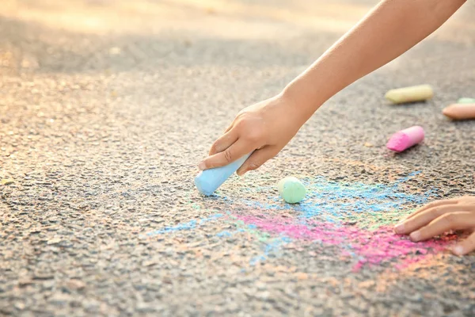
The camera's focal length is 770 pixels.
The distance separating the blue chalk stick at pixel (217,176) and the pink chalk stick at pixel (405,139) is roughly 313 mm.
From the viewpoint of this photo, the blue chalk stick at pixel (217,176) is 901 mm away.
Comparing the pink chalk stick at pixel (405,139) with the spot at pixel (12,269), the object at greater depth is the pink chalk stick at pixel (405,139).
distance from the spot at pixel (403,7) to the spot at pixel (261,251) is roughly 314 mm
